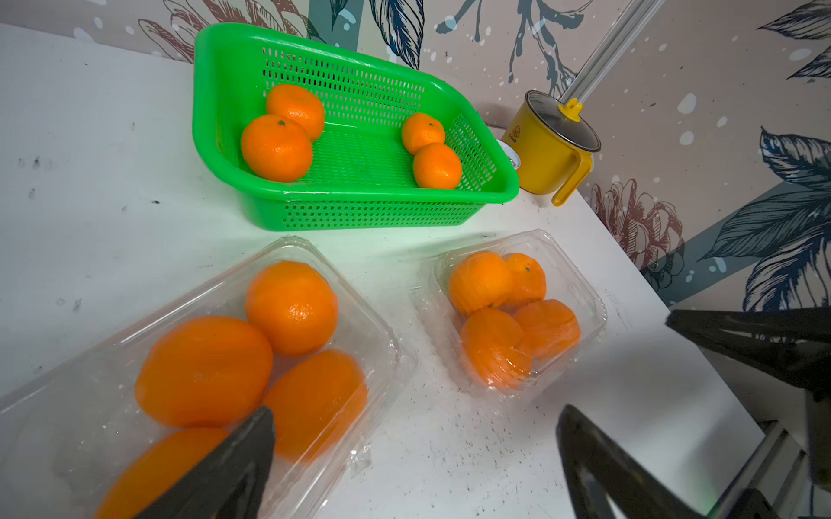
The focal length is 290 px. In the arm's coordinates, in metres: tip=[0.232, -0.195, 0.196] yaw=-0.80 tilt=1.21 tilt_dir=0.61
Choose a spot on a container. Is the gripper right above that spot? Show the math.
Container: pixel (76, 429)
Where the gripper would land: (318, 477)
Gap right in the picture ≈ -0.159 m
Gap up in the picture ≈ 0.018 m
Picture right, in the arm's axes = (cos(yaw), sin(yaw)) = (cos(-0.80), sin(-0.80)) = (0.697, -0.717)
Picture up, in the arm's axes = (-sin(yaw), cos(yaw)) = (0.717, 0.697)
Move = gap right * picture right + gap up * picture up = -0.159 * (0.697, -0.717) + 0.018 * (0.717, 0.697) = (-0.098, 0.127) m
New position = tip + move = (0.232, -0.195) + (-0.098, 0.127) = (0.134, -0.068) m
Distance to move = sqrt((-0.098)^2 + 0.127^2) = 0.160 m
Lined up (within 0.02 m)? 0.160 >= 0.02, so no
